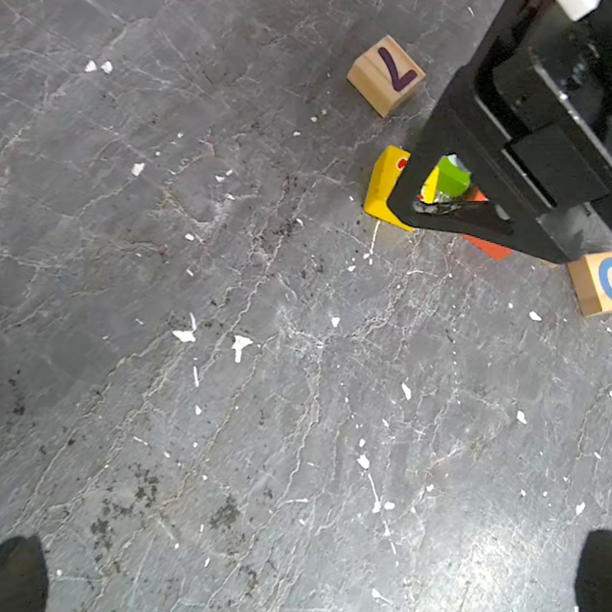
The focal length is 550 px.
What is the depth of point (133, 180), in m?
0.253
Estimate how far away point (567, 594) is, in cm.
25.3
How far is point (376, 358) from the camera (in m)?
0.261
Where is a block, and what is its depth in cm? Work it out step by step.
Location: (387, 75)
Endpoints: (365, 53), (406, 98)
Size in the image = sqrt((406 - 365)^2 + (98 - 53)^2) = 61 px
Physical size: about 3.1 cm
Distance = focal length * physical size / size in the image = 550 * 3.1 / 61 = 28.0 cm
